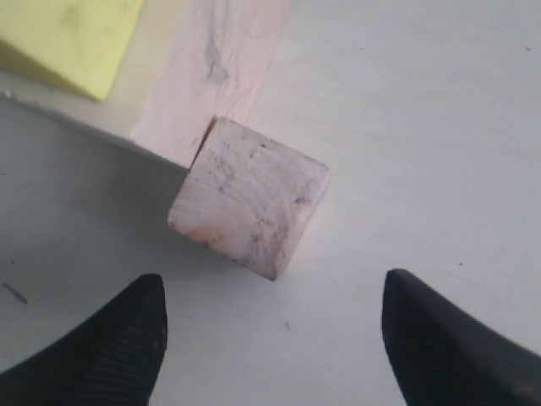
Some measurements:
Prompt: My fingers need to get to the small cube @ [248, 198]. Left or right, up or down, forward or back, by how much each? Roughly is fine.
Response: 7 mm left / 26 mm up / 17 mm forward.

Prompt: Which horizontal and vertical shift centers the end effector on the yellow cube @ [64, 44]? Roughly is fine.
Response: 39 mm left / 71 mm up.

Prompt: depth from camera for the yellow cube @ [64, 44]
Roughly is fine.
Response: 77 mm.

